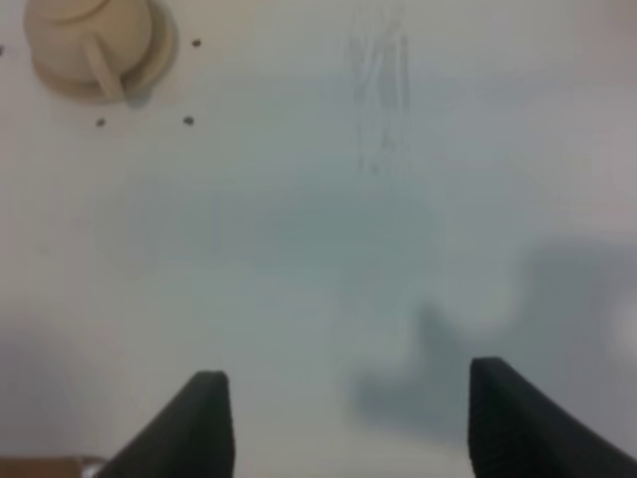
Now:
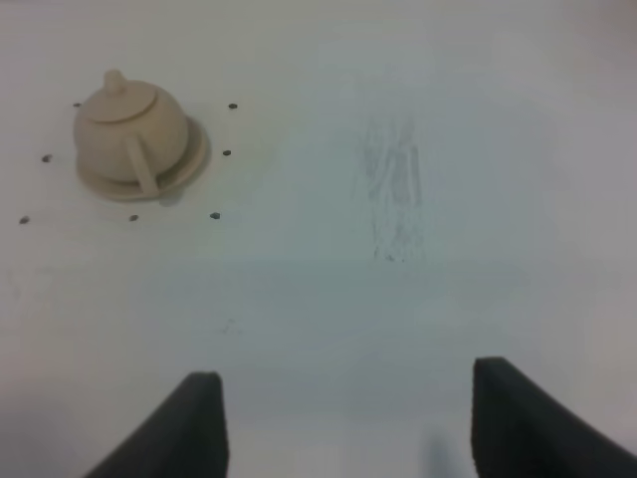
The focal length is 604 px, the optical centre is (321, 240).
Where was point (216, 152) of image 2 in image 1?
[184, 42]
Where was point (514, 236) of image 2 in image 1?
[504, 142]
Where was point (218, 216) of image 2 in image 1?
[191, 121]
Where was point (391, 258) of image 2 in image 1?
[376, 169]
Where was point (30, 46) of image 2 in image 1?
out of view
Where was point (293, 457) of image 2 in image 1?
[279, 376]
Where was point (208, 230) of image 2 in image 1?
[182, 137]
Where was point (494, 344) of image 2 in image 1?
[477, 260]
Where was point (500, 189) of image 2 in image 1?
[493, 87]
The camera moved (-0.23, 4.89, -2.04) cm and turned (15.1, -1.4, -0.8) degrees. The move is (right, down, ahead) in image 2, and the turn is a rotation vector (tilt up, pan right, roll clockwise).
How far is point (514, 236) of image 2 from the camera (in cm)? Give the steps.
Same point in image 1: (504, 142)
Lens distortion: small
Corrected for the turn = (504, 142) rotated by (-15.1, 1.4, 0.8) degrees = (519, 305)
Disparity in y = 305 − 236 = 69 px
Pixels from centre = 305 − 240 = 65 px
Depth = (focal length × move down − pixels from centre × move ahead) / disparity = (604 × 4.89 − 65 × (-2.04)) / 69 = (2953.56 − (-132.6)) / 69 = 3086.16 / 69 = 44.7 cm
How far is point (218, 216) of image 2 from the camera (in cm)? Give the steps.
Same point in image 1: (191, 121)
Lens distortion: small
Corrected for the turn = (191, 121) rotated by (-15.1, 1.4, 0.8) degrees = (209, 280)
Disparity in y = 280 − 216 = 64 px
Pixels from centre = 280 − 240 = 40 px
Depth = (focal length × move down − pixels from centre × move ahead) / disparity = (604 × 4.89 − 40 × (-2.04)) / 64 = (2953.56 − (-81.6)) / 64 = 3035.16 / 64 = 47.4 cm
